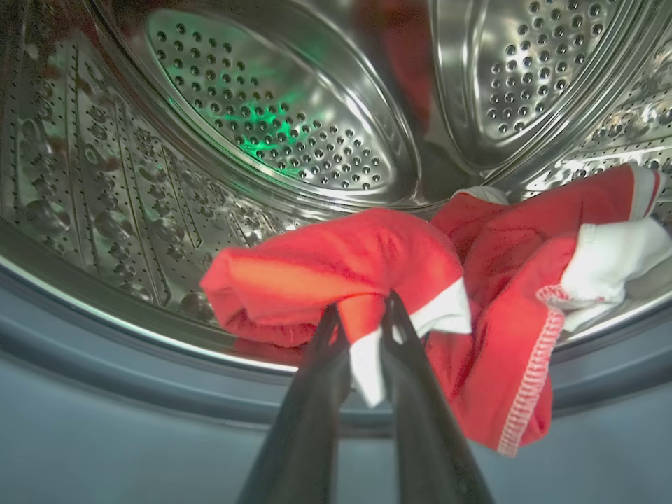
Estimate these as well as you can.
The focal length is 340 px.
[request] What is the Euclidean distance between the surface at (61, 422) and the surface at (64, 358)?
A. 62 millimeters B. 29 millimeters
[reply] B.
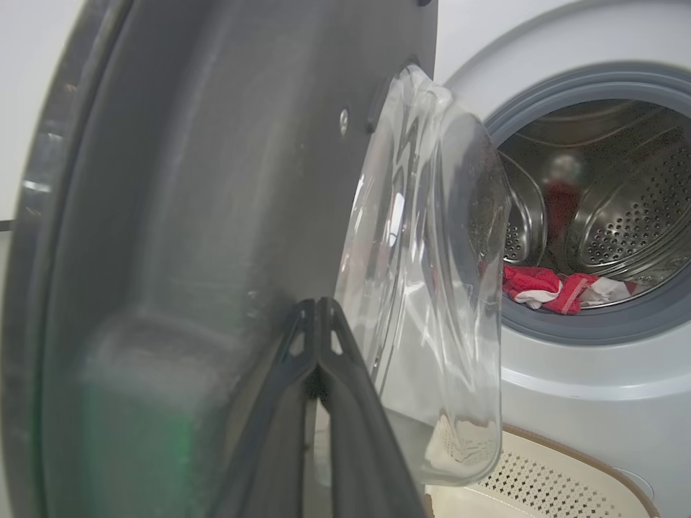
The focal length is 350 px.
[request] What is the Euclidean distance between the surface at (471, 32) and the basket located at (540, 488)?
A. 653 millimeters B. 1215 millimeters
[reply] A.
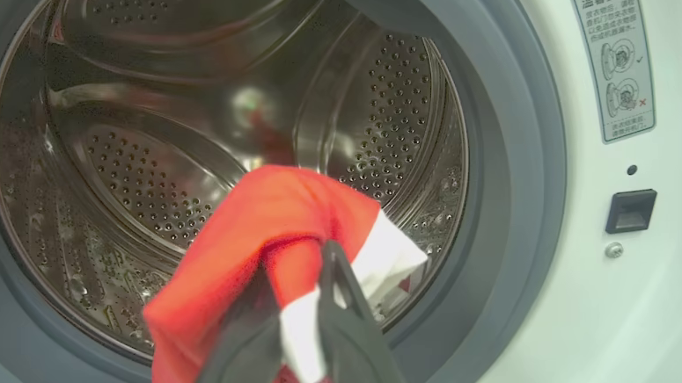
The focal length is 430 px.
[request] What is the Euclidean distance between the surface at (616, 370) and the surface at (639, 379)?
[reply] 11 millimeters
